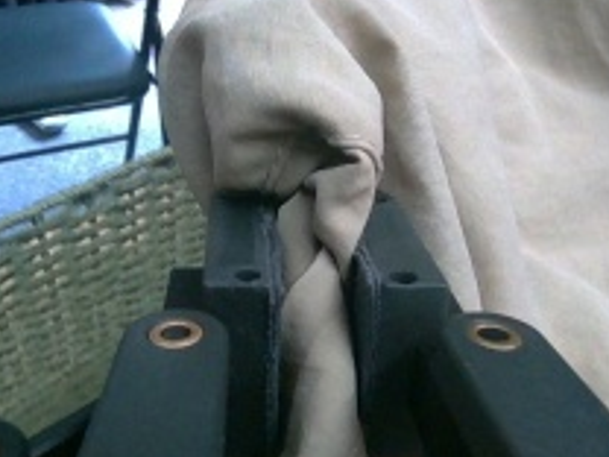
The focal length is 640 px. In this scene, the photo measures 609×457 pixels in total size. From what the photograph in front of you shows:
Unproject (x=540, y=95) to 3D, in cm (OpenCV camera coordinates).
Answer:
(6.7, -3.8, 19.0)

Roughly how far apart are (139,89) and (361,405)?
1.02 meters

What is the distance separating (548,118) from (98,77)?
92.3 centimetres

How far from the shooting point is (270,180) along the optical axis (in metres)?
0.10

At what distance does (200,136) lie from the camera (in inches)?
4.22

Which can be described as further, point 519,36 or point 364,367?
point 519,36

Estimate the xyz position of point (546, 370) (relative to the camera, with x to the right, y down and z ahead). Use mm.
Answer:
(25, 15, 70)

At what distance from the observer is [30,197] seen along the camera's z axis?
4.609 feet

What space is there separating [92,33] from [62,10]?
0.12m

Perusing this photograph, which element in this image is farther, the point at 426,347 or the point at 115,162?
the point at 115,162

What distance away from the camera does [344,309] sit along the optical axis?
9.1 centimetres

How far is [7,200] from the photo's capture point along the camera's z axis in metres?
1.39

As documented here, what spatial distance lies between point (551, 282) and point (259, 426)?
104 millimetres

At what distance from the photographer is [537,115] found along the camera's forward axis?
186mm

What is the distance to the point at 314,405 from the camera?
0.09 meters

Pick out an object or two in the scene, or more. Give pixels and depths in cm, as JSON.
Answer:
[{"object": "beige cloth", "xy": [522, 112], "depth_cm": 18.2}]

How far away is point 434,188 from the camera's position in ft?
0.37

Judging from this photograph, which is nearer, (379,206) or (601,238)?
(379,206)
